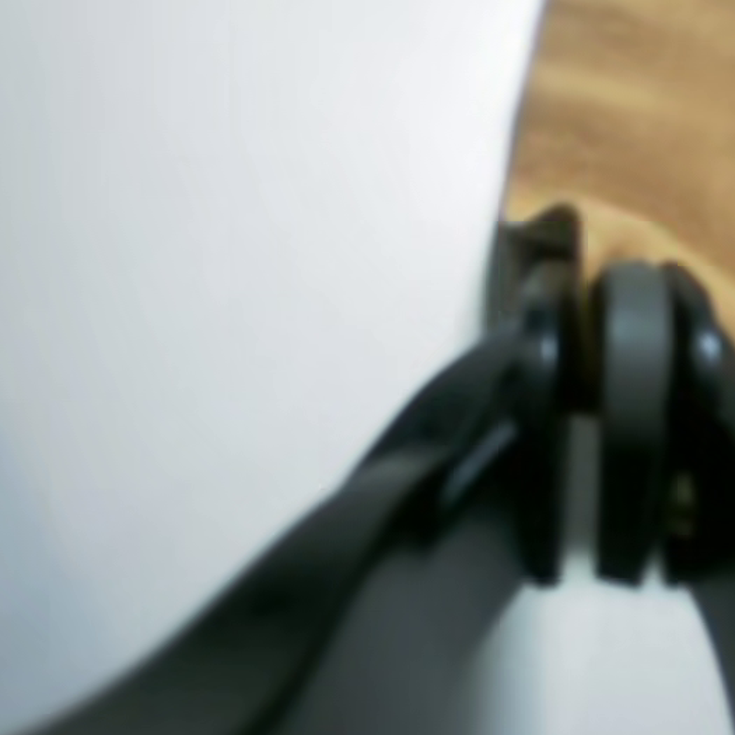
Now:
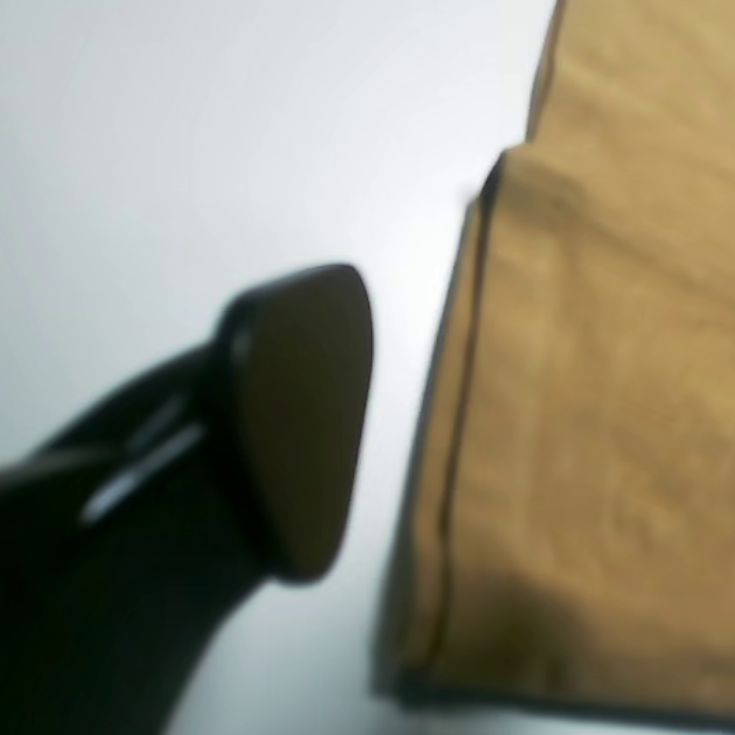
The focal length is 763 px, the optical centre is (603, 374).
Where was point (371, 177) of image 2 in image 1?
out of view
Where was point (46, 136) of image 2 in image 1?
out of view
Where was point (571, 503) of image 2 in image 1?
out of view
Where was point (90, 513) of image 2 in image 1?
on the gripper
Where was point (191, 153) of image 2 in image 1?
out of view
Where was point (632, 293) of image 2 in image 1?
out of view
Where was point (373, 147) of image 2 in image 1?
out of view
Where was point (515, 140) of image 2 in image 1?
out of view
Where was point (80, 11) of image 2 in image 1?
out of view
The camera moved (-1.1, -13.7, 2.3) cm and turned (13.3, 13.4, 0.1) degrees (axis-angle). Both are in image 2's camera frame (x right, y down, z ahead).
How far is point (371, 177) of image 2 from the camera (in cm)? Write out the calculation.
Same point in image 1: out of view, so can't triangulate
Estimated depth ≈ 19.2 cm
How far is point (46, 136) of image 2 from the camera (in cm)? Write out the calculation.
Same point in image 1: out of view, so can't triangulate
Estimated depth ≈ 16.7 cm
